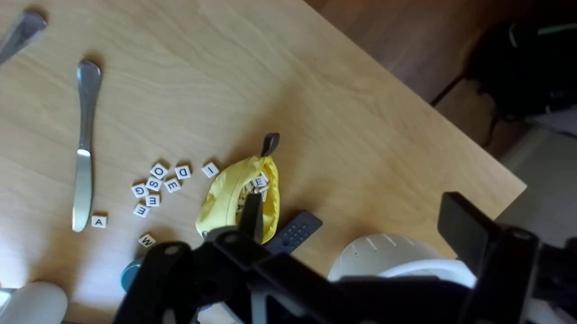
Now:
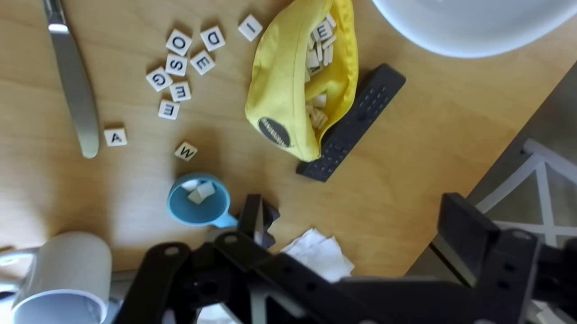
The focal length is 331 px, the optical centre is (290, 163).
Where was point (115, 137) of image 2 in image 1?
[98, 222]
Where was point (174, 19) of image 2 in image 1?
[160, 157]
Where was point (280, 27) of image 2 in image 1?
[227, 175]
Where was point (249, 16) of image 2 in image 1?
[210, 163]
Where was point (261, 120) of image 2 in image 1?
[204, 232]
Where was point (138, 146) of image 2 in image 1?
[113, 231]
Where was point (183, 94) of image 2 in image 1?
[154, 202]
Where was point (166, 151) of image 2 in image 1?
[132, 238]
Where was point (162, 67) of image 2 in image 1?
[144, 183]
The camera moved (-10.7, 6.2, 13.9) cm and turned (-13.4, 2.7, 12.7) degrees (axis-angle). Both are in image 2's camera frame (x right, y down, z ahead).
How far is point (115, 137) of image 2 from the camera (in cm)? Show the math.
Match in image 1: (98, 222)
Lens distortion: small
Corrected for the turn = (98, 222) rotated by (13.4, -2.7, -12.7) degrees = (92, 187)
Shift in y = 187 - 137 = 50 px
Pixels from centre = 187 - 163 = 24 px
Depth = (focal length * move down - pixels from centre * move ahead) / shift = (331 * 6.2 - 24 * 13.9) / 50 = (2052.2 - 333.6) / 50 = 1718.6 / 50 = 34.4 cm
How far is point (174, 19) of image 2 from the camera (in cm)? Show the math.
Match in image 1: (160, 157)
Lens distortion: small
Corrected for the turn = (160, 157) rotated by (13.4, -2.7, -12.7) degrees = (132, 110)
Shift in y = 110 - 19 = 91 px
Pixels from centre = 110 - 163 = -53 px
Depth = (focal length * move down - pixels from centre * move ahead) / shift = (331 * 6.2 - (-53) * 13.9) / 91 = (2052.2 - (-736.7)) / 91 = 2788.9 / 91 = 30.6 cm
